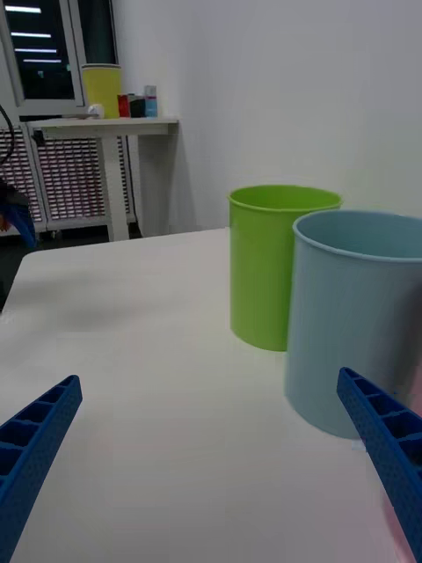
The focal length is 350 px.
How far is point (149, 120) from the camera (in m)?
1.537
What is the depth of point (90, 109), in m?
1.655
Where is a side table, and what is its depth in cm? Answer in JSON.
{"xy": [101, 133], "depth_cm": 151.8}
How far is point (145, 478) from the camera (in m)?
0.350
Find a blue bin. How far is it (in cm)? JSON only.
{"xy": [361, 325], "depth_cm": 32.0}
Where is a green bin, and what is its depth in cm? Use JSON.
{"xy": [273, 264], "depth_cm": 46.7}
